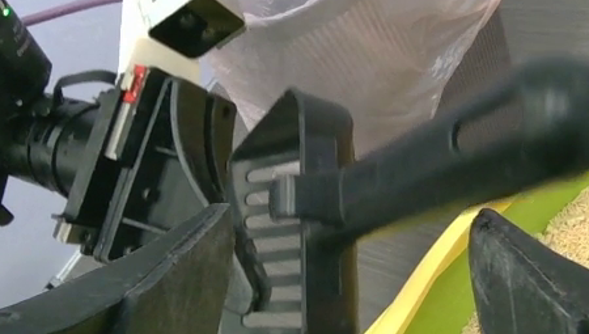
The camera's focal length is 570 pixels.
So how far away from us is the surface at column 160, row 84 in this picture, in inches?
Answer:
12
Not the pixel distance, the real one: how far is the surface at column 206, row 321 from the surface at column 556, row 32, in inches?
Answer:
25
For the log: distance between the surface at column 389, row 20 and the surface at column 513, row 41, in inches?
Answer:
13
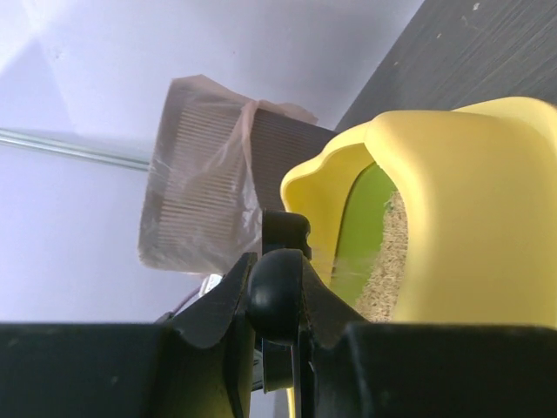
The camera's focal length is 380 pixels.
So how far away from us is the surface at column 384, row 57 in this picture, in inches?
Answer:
23
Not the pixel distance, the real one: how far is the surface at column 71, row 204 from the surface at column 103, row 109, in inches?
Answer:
12
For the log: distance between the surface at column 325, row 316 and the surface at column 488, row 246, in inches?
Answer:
4
